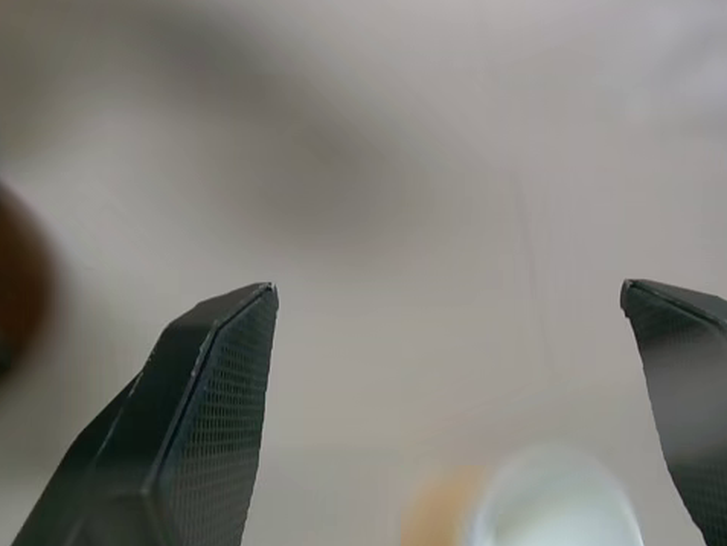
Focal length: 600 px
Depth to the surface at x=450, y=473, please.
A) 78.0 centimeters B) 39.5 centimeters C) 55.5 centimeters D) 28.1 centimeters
D
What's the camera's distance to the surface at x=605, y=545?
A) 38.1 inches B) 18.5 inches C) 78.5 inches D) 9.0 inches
D
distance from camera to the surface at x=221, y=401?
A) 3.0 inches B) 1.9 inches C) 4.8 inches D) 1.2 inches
A
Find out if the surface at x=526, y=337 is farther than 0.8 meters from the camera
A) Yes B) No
B
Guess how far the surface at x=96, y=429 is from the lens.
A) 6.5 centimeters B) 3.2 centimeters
A
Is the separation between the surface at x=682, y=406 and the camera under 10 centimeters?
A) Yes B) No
A
